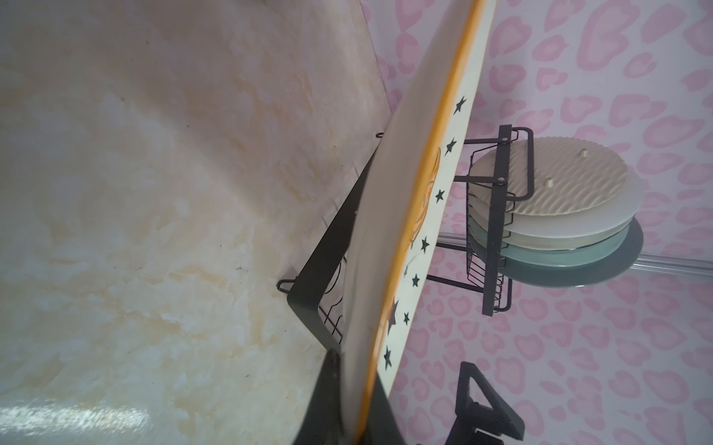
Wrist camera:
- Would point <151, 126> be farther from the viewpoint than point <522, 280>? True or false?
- False
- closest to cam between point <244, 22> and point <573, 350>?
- Between point <244, 22> and point <573, 350>, the one closer to the camera is point <244, 22>.
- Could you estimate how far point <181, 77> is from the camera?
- As far as I can tell, point <181, 77> is 21.8 centimeters from the camera.
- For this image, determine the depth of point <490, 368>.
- From the lens, point <490, 368> is about 73.3 centimeters away.
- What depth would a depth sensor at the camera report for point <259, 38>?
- Point <259, 38> lies at roughly 28.0 centimeters from the camera.
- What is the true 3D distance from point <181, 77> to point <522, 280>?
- Point <181, 77> and point <522, 280> sit about 47.6 centimeters from each other.
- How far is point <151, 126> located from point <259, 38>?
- The estimated distance from point <259, 38> to point <151, 126> is 15.6 centimeters.
